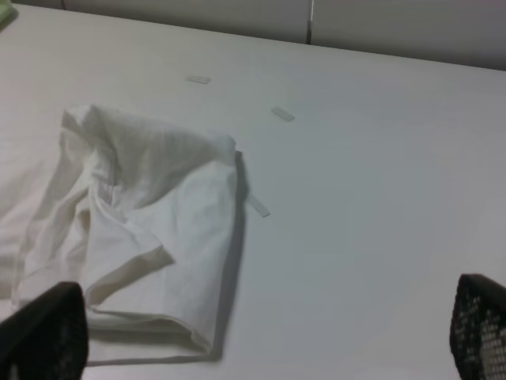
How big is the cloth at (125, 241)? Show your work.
True size ≈ 21.5 cm
Edges: (104, 361), (147, 119)
Size in pixels = sqrt((147 - 104)^2 + (361 - 119)^2) = 246 px
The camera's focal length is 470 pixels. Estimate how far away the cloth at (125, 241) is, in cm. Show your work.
Depth = focal length * true size / size in pixels = 470 * 21.5 / 246 = 41.1 cm
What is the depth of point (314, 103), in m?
0.584
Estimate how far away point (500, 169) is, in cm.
50.0
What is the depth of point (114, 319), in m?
0.350
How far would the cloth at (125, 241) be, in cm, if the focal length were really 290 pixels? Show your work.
Depth = focal length * true size / size in pixels = 290 * 21.5 / 246 = 25.3 cm
